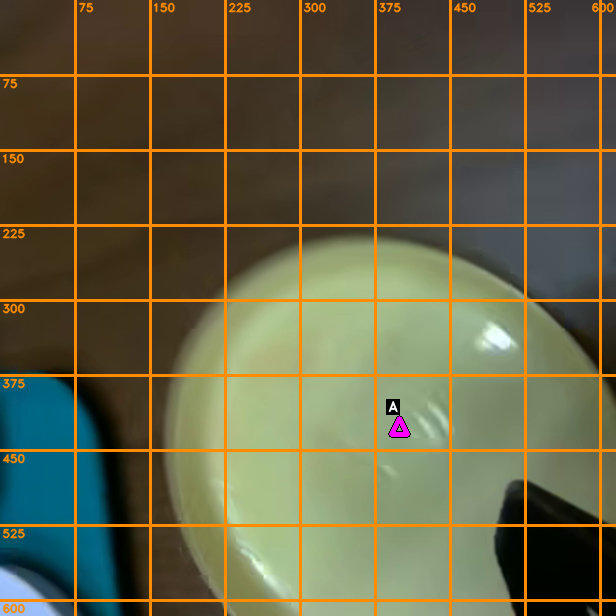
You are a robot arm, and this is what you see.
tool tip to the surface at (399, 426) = 14.2cm
